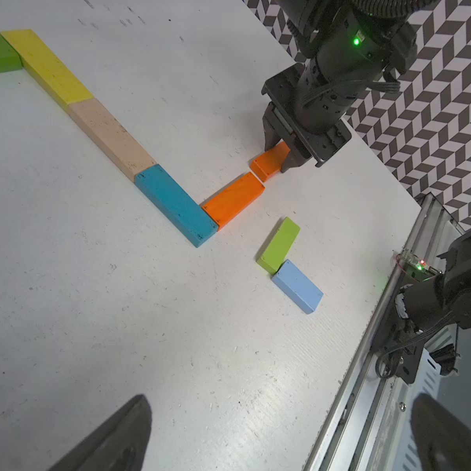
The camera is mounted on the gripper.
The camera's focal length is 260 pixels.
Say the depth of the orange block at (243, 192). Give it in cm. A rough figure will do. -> roughly 33 cm
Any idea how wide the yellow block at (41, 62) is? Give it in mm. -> roughly 32 mm
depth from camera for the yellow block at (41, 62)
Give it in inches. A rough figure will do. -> roughly 10 in
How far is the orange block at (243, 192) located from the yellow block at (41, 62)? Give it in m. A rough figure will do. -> roughly 0.23 m
